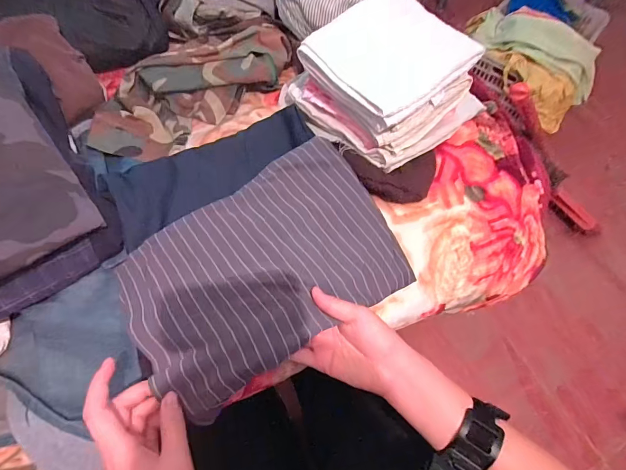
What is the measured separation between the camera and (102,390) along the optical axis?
1.009 feet

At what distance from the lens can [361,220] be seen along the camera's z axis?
1.563 feet

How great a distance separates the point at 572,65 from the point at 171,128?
4.031 ft

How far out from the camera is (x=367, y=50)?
50.1 centimetres

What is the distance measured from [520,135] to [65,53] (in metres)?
0.739

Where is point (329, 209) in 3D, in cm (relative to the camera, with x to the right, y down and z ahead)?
(2.1, -3.2, 48.1)

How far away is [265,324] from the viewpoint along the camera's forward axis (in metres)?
0.370

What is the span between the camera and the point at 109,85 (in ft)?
2.303

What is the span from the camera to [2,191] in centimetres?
40.5

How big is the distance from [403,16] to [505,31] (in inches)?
38.90

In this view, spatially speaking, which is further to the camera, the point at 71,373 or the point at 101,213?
the point at 101,213

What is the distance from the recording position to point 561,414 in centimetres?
104.0

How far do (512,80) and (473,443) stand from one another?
1.244 meters

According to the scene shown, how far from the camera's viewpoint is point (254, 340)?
359mm

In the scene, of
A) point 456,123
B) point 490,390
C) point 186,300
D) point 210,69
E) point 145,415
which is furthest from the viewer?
point 490,390

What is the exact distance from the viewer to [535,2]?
1.356 meters

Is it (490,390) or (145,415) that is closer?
(145,415)

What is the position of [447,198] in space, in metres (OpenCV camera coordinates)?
(0.195, -0.053, 0.543)

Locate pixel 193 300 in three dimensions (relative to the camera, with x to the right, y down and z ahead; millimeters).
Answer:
(-130, 71, 404)

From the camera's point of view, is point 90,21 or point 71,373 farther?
point 90,21

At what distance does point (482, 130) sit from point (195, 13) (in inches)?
21.04

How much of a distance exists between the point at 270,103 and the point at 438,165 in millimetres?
308

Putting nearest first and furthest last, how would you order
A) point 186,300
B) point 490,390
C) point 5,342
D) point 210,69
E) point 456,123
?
1. point 186,300
2. point 5,342
3. point 456,123
4. point 210,69
5. point 490,390
